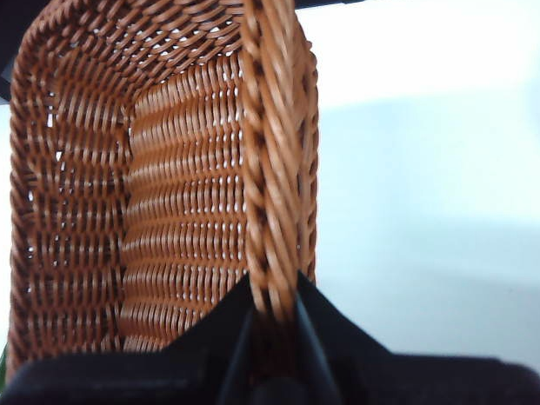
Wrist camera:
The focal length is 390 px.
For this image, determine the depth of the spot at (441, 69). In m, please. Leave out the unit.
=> 0.348
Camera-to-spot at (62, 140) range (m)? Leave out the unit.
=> 0.235
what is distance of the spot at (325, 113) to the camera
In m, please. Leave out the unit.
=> 0.384
